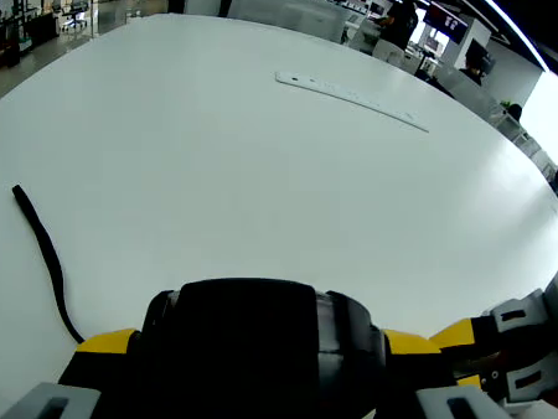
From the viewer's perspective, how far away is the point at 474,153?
1.530ft

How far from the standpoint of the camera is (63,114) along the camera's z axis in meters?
0.205

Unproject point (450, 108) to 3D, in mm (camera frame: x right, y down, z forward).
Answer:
(585, -346, 702)

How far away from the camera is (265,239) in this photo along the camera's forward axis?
17.2 cm

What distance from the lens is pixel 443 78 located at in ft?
4.552

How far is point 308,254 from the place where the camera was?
17.2 centimetres

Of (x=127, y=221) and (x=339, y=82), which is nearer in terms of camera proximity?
(x=127, y=221)

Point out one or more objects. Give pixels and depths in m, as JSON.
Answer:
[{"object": "tape measure", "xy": [256, 366], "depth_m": 0.052}]

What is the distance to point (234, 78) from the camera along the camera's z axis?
33.6 cm

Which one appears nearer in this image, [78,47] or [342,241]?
[342,241]

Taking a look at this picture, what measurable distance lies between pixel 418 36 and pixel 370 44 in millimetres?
849

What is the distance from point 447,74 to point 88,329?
2058 mm

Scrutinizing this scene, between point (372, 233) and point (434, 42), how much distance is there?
146.10 inches

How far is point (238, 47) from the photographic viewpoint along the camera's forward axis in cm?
45.9

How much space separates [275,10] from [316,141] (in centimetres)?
85.1

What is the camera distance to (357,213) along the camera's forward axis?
0.212 m

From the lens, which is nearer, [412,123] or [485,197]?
[485,197]

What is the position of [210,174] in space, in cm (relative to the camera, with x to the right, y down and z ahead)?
(-5.4, -2.8, 19.8)
